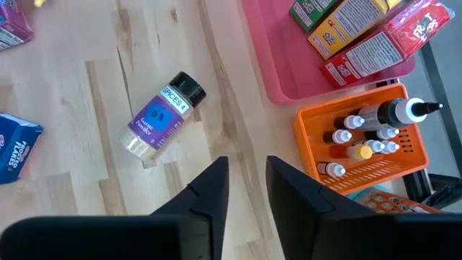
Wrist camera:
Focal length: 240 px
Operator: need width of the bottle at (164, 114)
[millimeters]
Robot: Looks like 44 mm.
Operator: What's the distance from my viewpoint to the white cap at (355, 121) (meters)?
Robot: 0.300 m, roughly.
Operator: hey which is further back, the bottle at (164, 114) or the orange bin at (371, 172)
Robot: The orange bin sits farther back.
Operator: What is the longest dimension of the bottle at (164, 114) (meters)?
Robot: I make the bottle at (164, 114) about 0.109 m.
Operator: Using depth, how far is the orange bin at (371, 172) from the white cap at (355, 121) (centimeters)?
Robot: They're about 7.3 cm apart.
